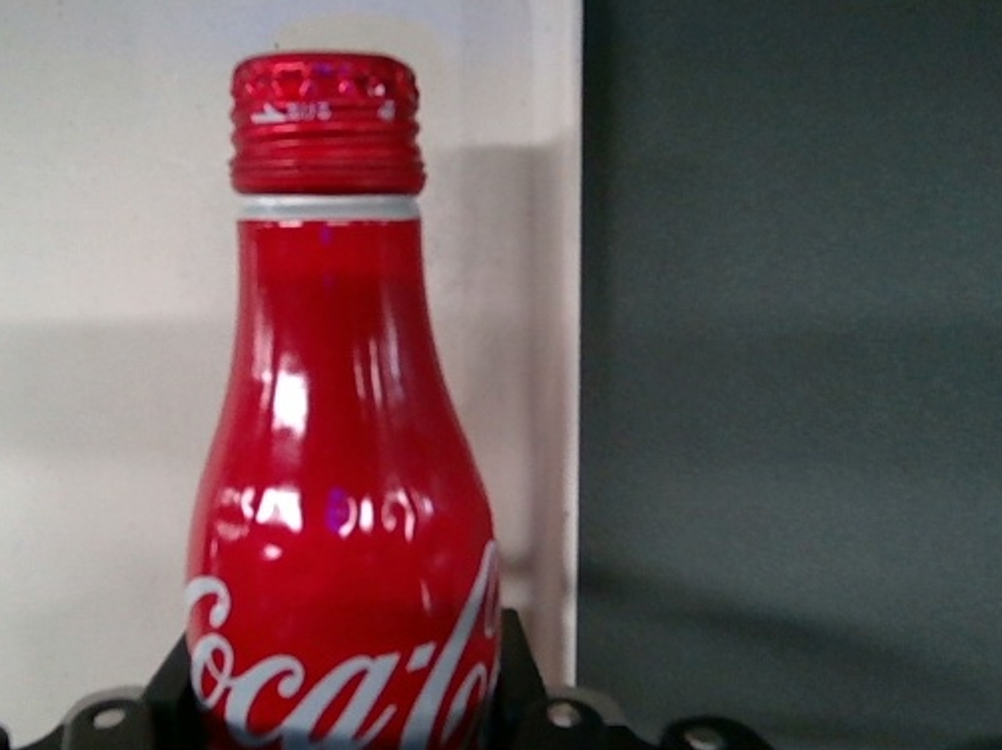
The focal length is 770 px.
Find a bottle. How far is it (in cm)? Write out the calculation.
Location: (340, 601)
Edges: (210, 455), (470, 455)
Size in the image = 470 − 210 = 260 px
True size ≈ 4.1 cm
Distance from the camera = focal length × true size / size in the image = 770 × 4.1 / 260 = 12.1 cm
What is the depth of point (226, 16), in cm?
17.9
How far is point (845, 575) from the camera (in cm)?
17.0
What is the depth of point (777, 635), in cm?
17.5
